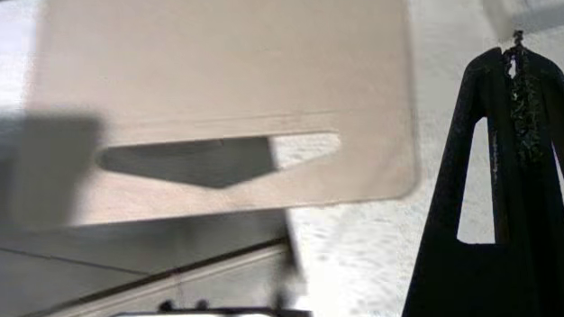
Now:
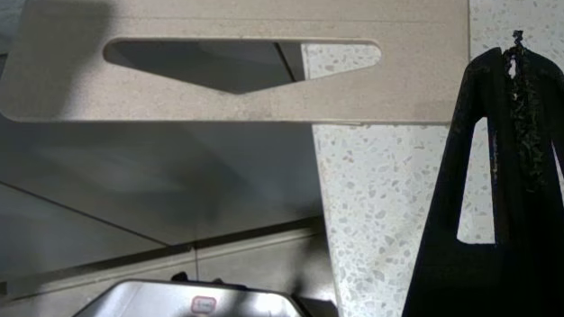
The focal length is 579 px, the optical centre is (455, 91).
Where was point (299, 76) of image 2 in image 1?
[271, 165]
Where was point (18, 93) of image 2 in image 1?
[26, 205]
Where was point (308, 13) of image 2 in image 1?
[274, 109]
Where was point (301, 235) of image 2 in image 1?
[278, 251]
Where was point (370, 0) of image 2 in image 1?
[328, 93]
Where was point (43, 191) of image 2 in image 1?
[32, 250]
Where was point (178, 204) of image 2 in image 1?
[160, 242]
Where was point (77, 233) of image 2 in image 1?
[63, 277]
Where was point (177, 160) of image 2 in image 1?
hidden
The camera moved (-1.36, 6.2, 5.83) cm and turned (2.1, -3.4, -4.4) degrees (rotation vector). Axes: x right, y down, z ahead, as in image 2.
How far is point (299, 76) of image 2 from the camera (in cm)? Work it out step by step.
Match in image 1: (271, 165)
Lens distortion: small
Corrected for the turn = (271, 165) rotated by (-2.1, 3.4, 4.4) degrees = (302, 172)
Disparity in y = 172 − 76 = 96 px
Pixels from centre = 172 − 91 = 81 px
Depth = (focal length × move down − pixels from centre × move ahead) ÷ disparity = (579 × 6.2 − 81 × 5.83) ÷ 96 = (3589.8 − 472.23) ÷ 96 = 3117.57 ÷ 96 = 32.5 cm
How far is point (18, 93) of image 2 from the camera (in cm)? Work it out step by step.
Match in image 1: (26, 205)
Lens distortion: too large to triangulate
Depth by eye ≈ 30.2 cm
